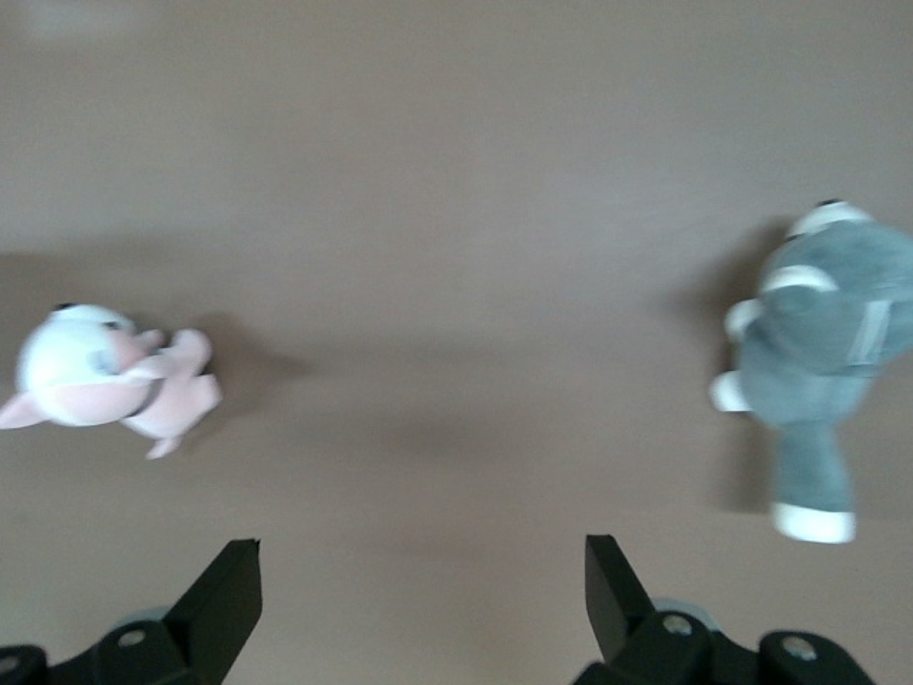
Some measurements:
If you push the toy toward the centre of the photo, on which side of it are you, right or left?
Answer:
Right
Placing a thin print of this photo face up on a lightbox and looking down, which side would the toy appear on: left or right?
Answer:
Right
